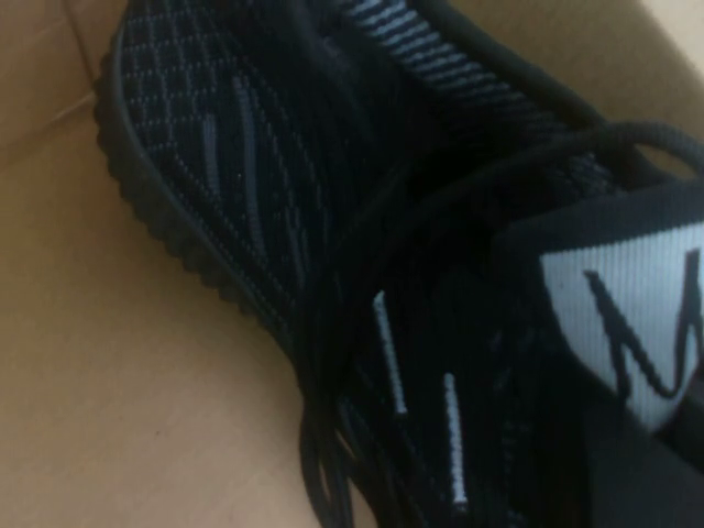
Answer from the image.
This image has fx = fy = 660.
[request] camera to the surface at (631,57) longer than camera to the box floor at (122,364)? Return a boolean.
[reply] False
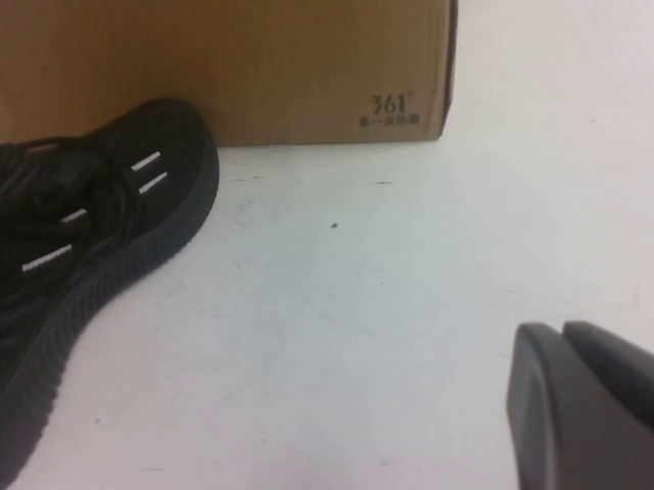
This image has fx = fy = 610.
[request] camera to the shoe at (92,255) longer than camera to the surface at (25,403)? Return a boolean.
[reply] True
